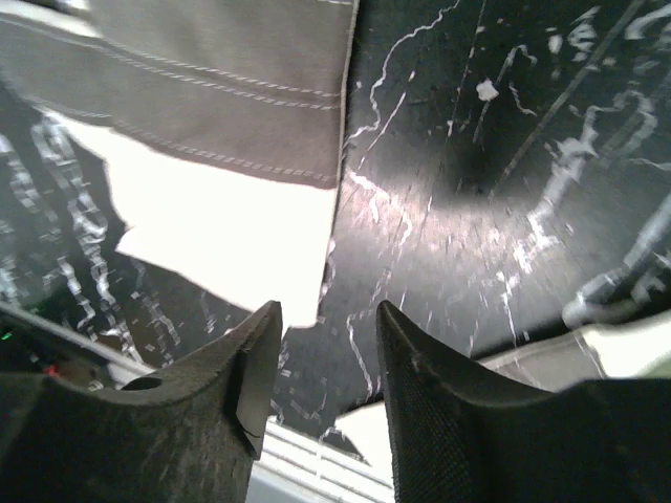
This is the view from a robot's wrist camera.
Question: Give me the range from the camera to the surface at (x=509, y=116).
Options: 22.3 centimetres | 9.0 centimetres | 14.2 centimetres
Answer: 14.2 centimetres

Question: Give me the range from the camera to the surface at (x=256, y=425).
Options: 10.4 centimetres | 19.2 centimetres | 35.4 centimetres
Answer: 10.4 centimetres

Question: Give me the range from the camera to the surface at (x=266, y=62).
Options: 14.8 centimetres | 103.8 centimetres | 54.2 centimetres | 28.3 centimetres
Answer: 14.8 centimetres

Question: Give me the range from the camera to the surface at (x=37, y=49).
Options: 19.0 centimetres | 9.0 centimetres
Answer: 19.0 centimetres

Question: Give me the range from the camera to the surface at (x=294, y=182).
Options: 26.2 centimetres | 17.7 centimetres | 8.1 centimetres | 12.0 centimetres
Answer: 17.7 centimetres

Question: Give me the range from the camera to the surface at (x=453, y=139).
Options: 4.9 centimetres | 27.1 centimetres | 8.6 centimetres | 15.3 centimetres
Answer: 15.3 centimetres

